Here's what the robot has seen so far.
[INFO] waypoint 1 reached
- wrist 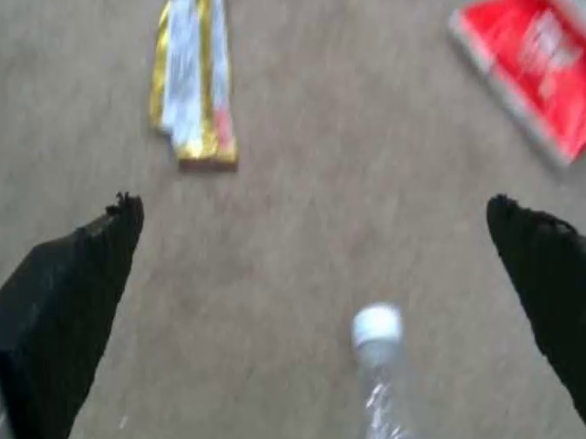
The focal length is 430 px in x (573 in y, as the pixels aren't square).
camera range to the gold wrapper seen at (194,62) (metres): 0.386
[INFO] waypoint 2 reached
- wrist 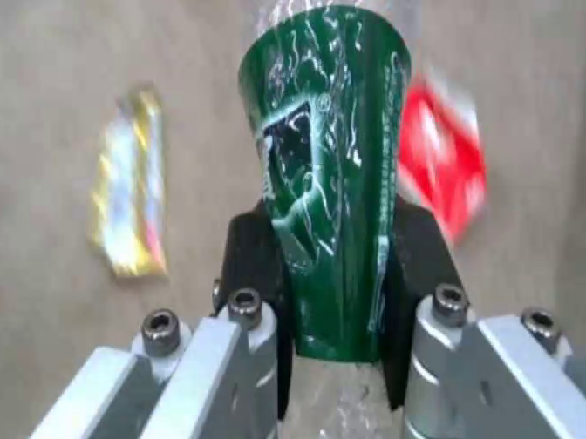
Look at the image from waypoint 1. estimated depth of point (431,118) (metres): 0.412
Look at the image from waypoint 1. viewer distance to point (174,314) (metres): 0.294
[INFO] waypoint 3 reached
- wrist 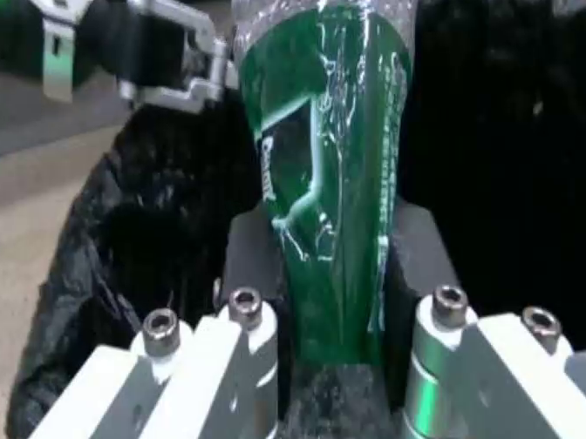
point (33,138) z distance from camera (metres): 0.785
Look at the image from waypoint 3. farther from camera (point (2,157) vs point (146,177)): point (2,157)
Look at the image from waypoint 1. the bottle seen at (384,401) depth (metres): 0.285
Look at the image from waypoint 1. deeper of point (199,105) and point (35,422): point (199,105)
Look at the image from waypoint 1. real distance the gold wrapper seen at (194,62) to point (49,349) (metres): 0.334
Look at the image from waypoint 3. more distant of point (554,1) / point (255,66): point (554,1)
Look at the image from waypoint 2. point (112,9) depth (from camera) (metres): 0.668
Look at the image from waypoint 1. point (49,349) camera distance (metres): 0.080
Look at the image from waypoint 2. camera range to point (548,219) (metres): 0.496
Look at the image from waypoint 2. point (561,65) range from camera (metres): 0.639
